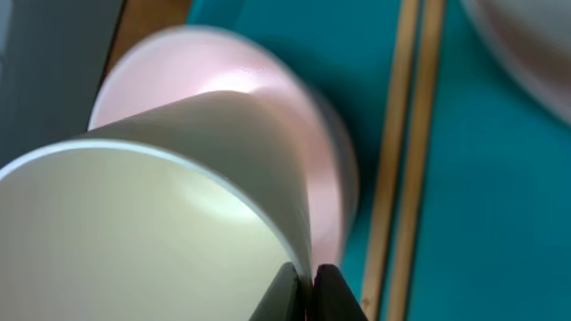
How far does the spot at (3, 67) lie from the point of view of this shot? Answer: Approx. 0.20 meters
Tell me the distance from the viewpoint to the spot at (211, 94). Answer: Approx. 0.16 meters
How far is the spot at (417, 313) from where the picture was taken? Answer: Approx. 0.18 meters
Can you tell how far the spot at (39, 265) is from the camera? Answer: Approx. 0.11 meters
